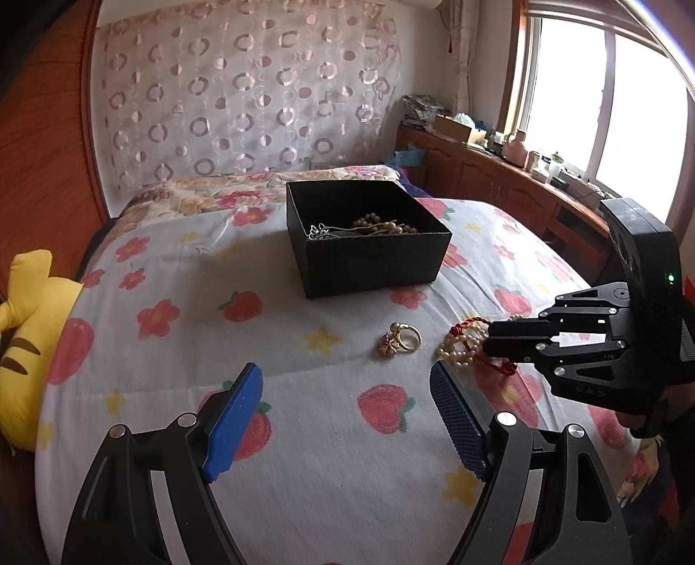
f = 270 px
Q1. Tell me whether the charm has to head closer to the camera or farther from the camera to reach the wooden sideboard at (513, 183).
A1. farther

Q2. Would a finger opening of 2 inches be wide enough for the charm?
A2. yes

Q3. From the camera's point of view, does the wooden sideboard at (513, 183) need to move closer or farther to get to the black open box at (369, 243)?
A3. closer

